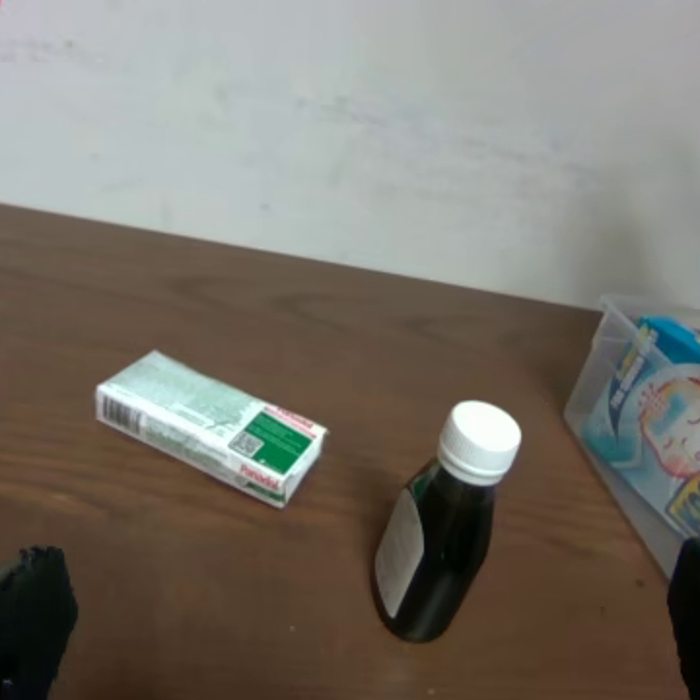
Is the bottle at x=436, y=537 within a radius of 40 centimetres around the gripper fingertips? True or false?
Answer:
true
Forward distance along the approach axis, fingertips to the box at x=245, y=440? Roughly is fine. Say it as you would aloud.
Answer:
twenty-one centimetres
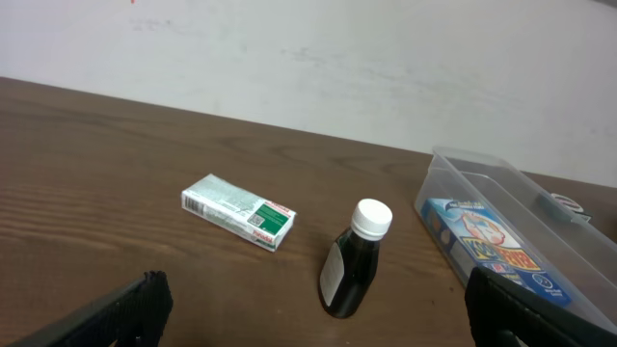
Is the white cap at x=371, y=218 within a radius of 40 centimetres around the gripper fingertips? True or false?
Answer:
true
Forward distance along the approach axis, fingertips to the box at x=255, y=218? Roughly is fine. Say it as you would aloud.
Answer:
twenty-one centimetres
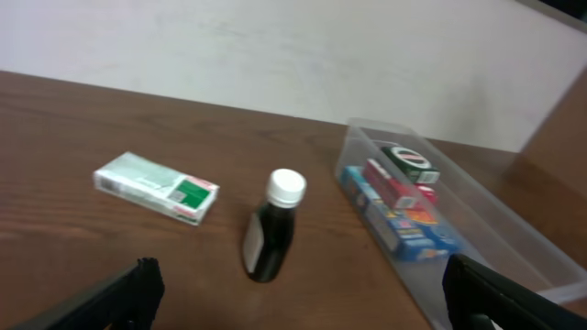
Is the container at x=502, y=242 within a radius of 80 centimetres around the gripper fingertips? True or false?
Answer:
true
Forward distance along the approach axis, fingertips to the white cap at x=286, y=186? Roughly is fine. Say it as you would aloud.
Answer:
fourteen centimetres
